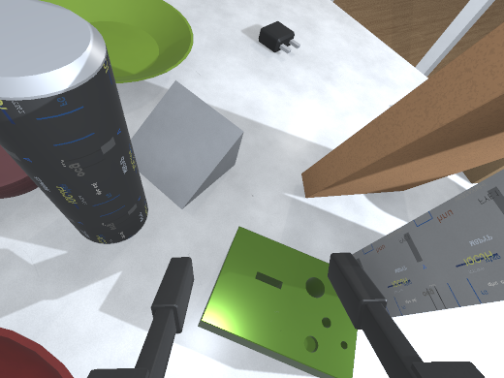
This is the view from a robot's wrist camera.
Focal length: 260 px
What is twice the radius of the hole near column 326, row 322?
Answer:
Approximately 6 mm
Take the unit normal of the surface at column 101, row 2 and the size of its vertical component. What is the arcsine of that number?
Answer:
Approximately 57 deg
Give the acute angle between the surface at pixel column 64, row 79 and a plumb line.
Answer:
Approximately 45 deg
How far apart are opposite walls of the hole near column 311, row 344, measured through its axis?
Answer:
Approximately 8 mm
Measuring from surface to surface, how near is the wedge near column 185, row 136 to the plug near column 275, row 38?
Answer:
Approximately 186 mm
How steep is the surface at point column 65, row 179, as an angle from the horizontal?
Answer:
Approximately 90 deg
